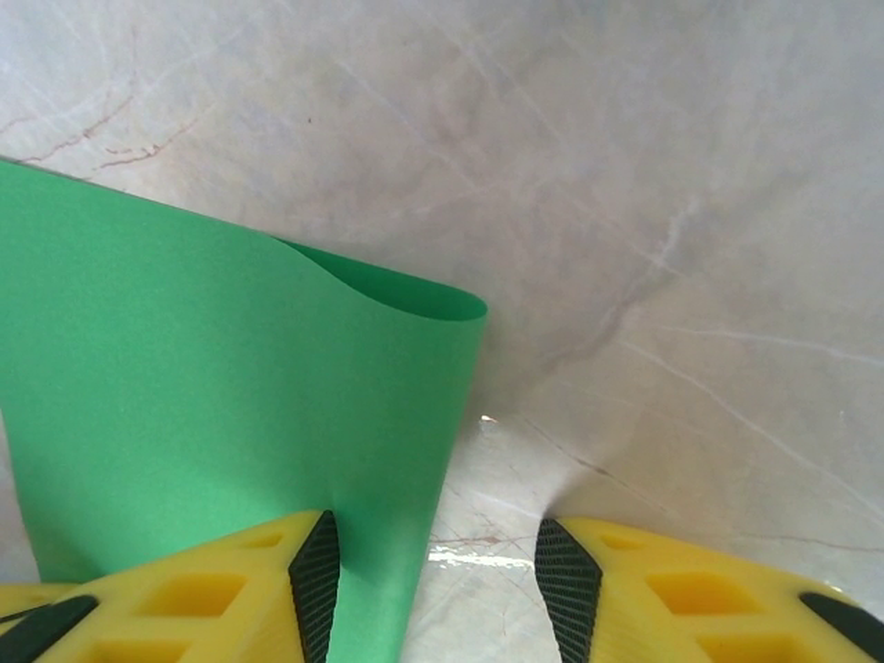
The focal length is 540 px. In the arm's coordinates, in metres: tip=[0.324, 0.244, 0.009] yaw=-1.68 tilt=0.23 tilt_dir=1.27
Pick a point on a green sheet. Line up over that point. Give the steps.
Green sheet: at (210, 379)
Spot straight below the gripper: (445, 532)
Offset right in the picture ≈ -0.040 m
Offset up in the picture ≈ 0.027 m
Picture right, in the arm's axes = (cos(yaw), sin(yaw)) = (cos(-1.68), sin(-1.68)) = (-0.109, -0.994)
Picture up, in the arm's axes = (-sin(yaw), cos(yaw)) = (0.994, -0.109)
Move = offset right · picture right + offset up · picture up = -0.040 · (-0.109, -0.994) + 0.027 · (0.994, -0.109) = (0.031, 0.037) m
New position = tip + move = (0.324, 0.244) + (0.031, 0.037) = (0.355, 0.281) m
Distance to move = √(0.031² + 0.037²) = 0.048 m
Lined up before the move (within 0.02 m)? 0.048 ≥ 0.02, so no
